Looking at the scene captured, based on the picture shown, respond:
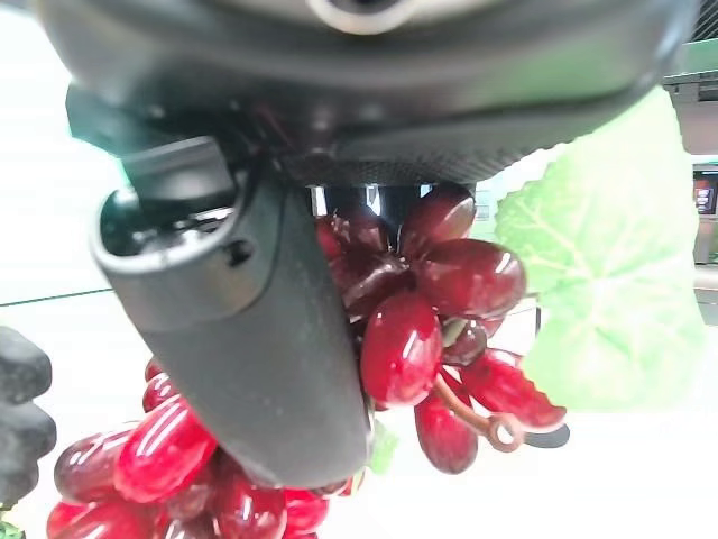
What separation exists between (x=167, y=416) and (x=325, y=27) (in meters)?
0.09

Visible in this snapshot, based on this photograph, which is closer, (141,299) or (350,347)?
(141,299)

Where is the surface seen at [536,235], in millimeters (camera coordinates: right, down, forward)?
(49, -12, 92)

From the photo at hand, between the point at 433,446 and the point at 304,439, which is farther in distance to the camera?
the point at 433,446

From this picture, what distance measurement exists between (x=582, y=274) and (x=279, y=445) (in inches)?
3.18

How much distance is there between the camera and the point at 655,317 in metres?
0.08

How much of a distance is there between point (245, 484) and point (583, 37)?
0.11 meters

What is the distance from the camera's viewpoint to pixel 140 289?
48 millimetres

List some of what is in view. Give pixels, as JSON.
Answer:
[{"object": "grapes", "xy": [435, 301]}]

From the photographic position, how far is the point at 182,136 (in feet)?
0.17

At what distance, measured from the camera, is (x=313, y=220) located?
69mm

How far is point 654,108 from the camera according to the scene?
0.273 feet

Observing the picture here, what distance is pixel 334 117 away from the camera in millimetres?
48

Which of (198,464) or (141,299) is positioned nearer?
(141,299)

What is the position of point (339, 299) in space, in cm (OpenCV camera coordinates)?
(-0.4, 0.4, 7.4)

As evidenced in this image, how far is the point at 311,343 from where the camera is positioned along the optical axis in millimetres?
63

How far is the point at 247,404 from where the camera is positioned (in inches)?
2.49

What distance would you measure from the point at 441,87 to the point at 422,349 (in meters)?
0.05
